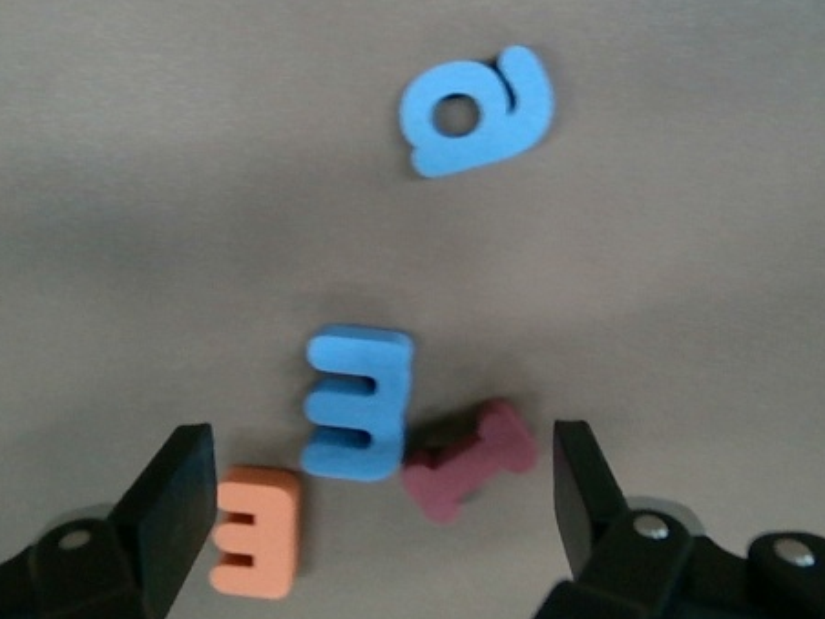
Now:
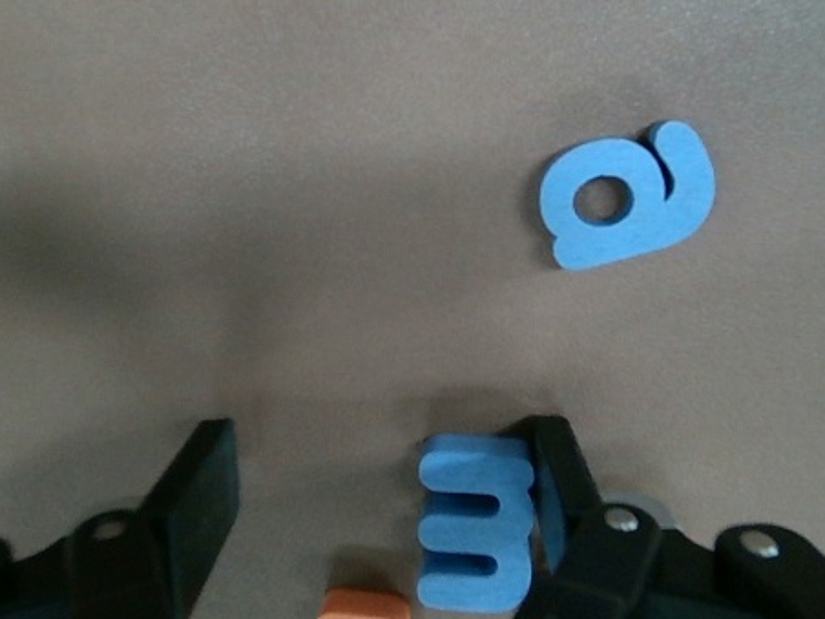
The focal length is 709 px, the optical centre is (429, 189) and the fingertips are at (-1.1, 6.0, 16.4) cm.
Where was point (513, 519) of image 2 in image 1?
[388, 399]
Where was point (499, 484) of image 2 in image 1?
[377, 368]
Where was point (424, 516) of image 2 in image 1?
[311, 393]
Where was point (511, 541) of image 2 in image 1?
[385, 418]
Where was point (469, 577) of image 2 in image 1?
[348, 449]
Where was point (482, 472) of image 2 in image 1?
[363, 356]
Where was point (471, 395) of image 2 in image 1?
[354, 289]
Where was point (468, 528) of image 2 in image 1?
[349, 406]
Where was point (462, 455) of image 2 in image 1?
[346, 342]
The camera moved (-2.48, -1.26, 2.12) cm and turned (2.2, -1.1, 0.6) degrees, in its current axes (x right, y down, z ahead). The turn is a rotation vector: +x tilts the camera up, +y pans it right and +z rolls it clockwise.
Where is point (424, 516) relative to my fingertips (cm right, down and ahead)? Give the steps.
Match in image 1: (311, 393)
Lens distortion: small
Without the rotation = (311, 393) rotated by (-2.2, 1.1, -0.6) degrees = (326, 423)
Shift in x = 326 − 424 = -98 px
Pixels from centre = 326 − 429 = -103 px
Depth = (focal length × move right − pixels from centre × move ahead) / shift = (709 × (-2.48) − (-103) × 2.12) / (-98) = (-1758.32 − (-218.36)) / (-98) = -1539.96 / (-98) = 15.7 cm
Right of the camera = (x − centre x) × depth / focal length = (424 − 429) × 15.7 / 709 = -0.1 cm
Down from the camera = (y − centre y) × depth / focal length = (516 − 189) × 15.7 / 709 = 7.2 cm
From the fingertips = (right, down, depth) − fingertips = (-0.1, 7.2, 15.7) − (-1.1, 6.0, 16.4) = (1.0, 1.2, -0.7) cm
Between the fingers? maybe
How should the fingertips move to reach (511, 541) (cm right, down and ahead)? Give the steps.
Match in image 1: (385, 418)
Lens distortion: small
Without the rotation = (385, 418) rotated by (-2.2, 1.1, -0.6) degrees = (401, 449)
Shift in x = 401 − 511 = -110 px
Pixels from centre = 401 − 429 = -28 px
Depth = (focal length × move right − pixels from centre × move ahead) / shift = (709 × (-2.48) − (-28) × 2.12) / (-110) = (-1758.32 − (-59.36)) / (-110) = -1698.96 / (-110) = 15.4 cm
Right of the camera = (x − centre x) × depth / focal length = (511 − 429) × 15.4 / 709 = 1.8 cm
Down from the camera = (y − centre y) × depth / focal length = (541 − 189) × 15.4 / 709 = 7.6 cm
From the fingertips = (right, down, depth) − fingertips = (1.8, 7.6, 15.4) − (-1.1, 6.0, 16.4) = (2.9, 1.6, -1.0) cm
Between the fingers? maybe
